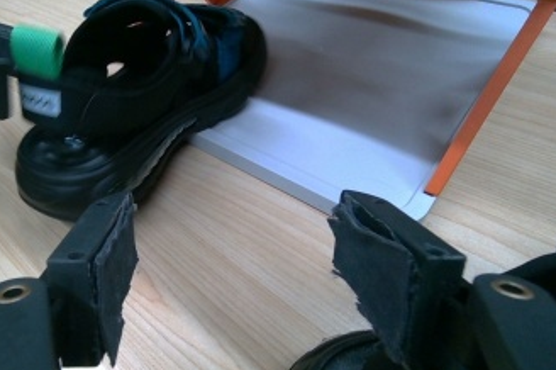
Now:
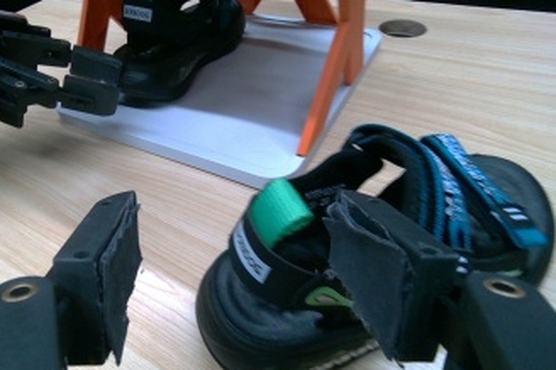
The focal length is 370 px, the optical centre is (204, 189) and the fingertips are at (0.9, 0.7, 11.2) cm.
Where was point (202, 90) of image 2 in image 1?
[291, 79]
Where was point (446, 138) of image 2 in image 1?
out of view
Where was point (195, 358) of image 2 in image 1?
out of view
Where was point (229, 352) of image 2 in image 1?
out of view
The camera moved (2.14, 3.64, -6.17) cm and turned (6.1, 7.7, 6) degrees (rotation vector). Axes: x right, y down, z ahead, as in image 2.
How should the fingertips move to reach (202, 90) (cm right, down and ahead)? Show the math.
Same point in image 1: (291, 79)
Lens distortion: small
Without the rotation = (291, 79) rotated by (-6.1, -7.7, -6) degrees = (229, 117)
Disparity in x = 229 − 202 = 27 px
Pixels from centre = 229 − 204 = 25 px
Depth = (focal length × move right − pixels from centre × move ahead) ÷ disparity = (370 × 2.14 − 25 × (-6.17)) ÷ 27 = (791.8 − (-154.25)) ÷ 27 = 946.05 ÷ 27 = 35.0 cm
Right of the camera = (x − centre x) × depth ÷ focal length = (202 − 204) × 35.0 ÷ 370 = -0.2 cm
Down from the camera = (y − centre y) × depth ÷ focal length = (90 − 189) × 35.0 ÷ 370 = -9.4 cm
Offset = (right, down, depth) − fingertips = (-0.2, -9.4, 35.0) − (0.9, 0.7, 11.2) = (-1.1, -10.1, 23.8) cm
Between the fingers? no
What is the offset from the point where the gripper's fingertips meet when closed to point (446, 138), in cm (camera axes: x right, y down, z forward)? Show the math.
Same point in image 1: out of view, so can't triangulate
Depth by eye ≈ 18.5 cm
Right of the camera = (x − centre x) × depth ÷ focal length = (446 − 204) × 18.5 ÷ 370 = 12.1 cm
Down from the camera = (y − centre y) × depth ÷ focal length = (138 − 189) × 18.5 ÷ 370 = -2.5 cm
Offset = (right, down, depth) − fingertips = (12.1, -2.5, 18.5) − (0.9, 0.7, 11.2) = (11.2, -3.2, 7.3) cm
Between the fingers? no
